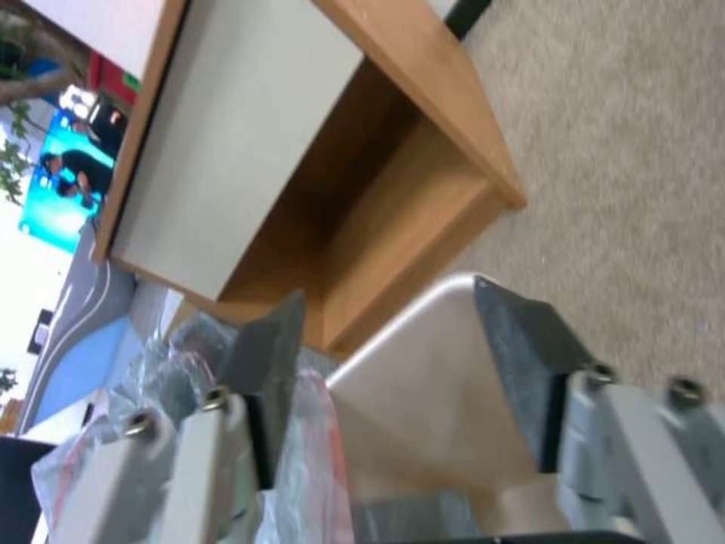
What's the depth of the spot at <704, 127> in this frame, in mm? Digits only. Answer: 383
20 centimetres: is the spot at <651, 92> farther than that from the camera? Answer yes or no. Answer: Yes
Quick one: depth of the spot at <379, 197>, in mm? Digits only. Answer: 687
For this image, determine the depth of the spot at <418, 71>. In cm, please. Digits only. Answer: 41.7
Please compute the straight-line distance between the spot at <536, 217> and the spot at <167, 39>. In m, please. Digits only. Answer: 0.458
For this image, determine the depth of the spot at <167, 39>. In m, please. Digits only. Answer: 0.321
